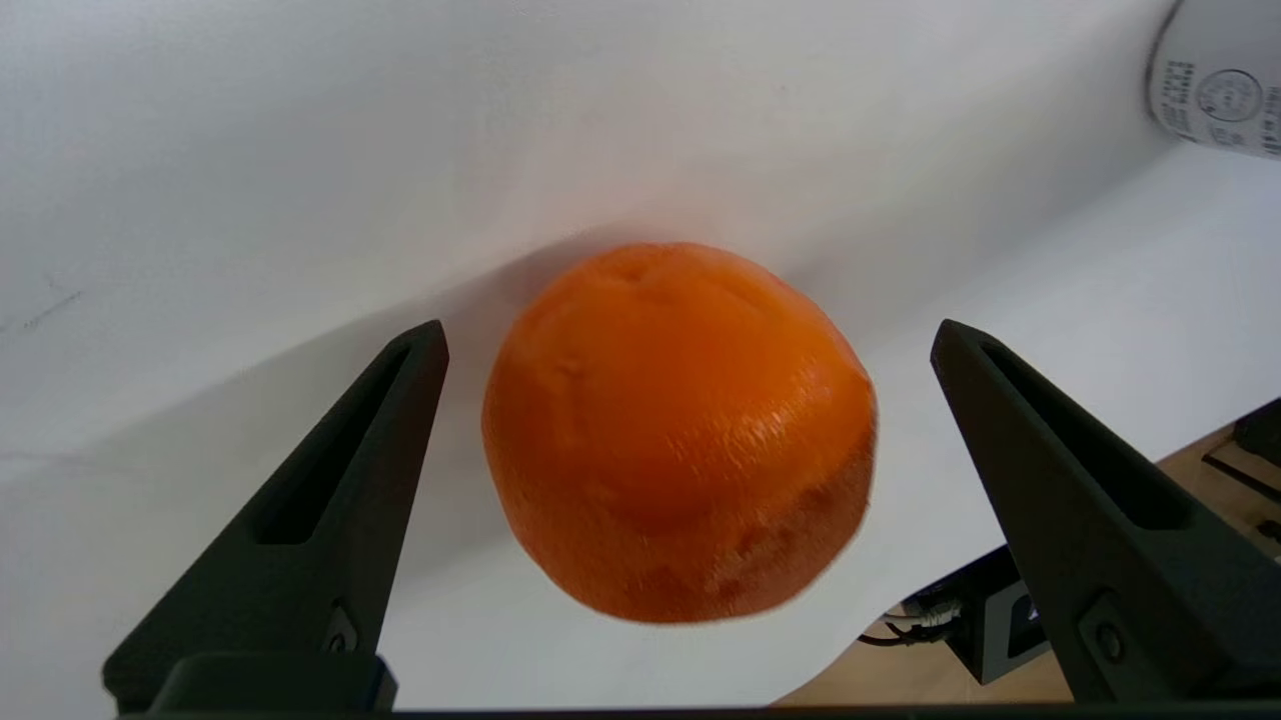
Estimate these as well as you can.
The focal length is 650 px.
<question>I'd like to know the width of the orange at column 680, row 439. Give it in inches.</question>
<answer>approximately 2.7in</answer>
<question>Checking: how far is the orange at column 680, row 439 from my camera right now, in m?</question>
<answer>approximately 0.097m</answer>
